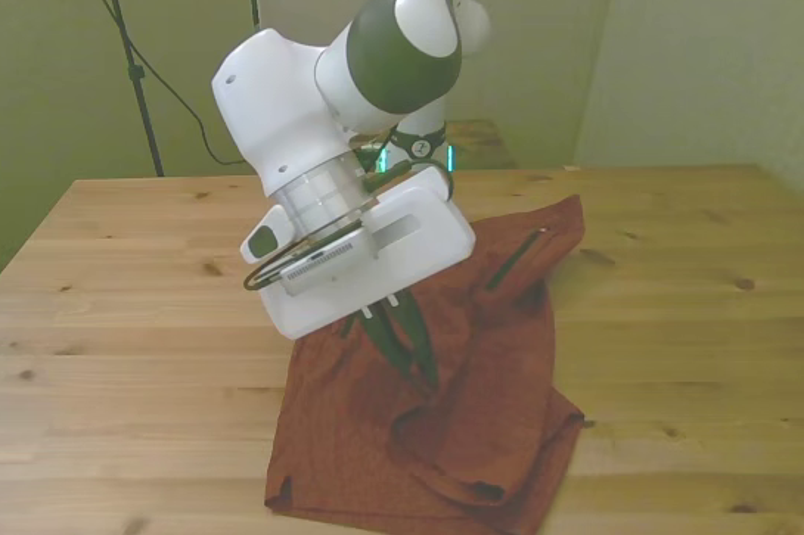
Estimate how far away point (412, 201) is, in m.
0.474
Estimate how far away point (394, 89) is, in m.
0.458
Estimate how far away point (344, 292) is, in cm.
51.4
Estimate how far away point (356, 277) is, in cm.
50.7
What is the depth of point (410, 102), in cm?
46.8
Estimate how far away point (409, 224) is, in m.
0.482
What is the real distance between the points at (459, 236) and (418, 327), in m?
0.102
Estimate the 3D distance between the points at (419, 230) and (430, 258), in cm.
2.5
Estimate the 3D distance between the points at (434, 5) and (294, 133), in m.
0.152
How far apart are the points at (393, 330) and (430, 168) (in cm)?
15.2
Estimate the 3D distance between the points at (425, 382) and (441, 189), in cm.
17.3
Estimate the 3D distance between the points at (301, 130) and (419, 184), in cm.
10.7
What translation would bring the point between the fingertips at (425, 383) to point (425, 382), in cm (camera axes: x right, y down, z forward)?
-0.2, -0.5, -1.2
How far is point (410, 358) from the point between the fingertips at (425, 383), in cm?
3.2
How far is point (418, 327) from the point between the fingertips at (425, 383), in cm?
5.3
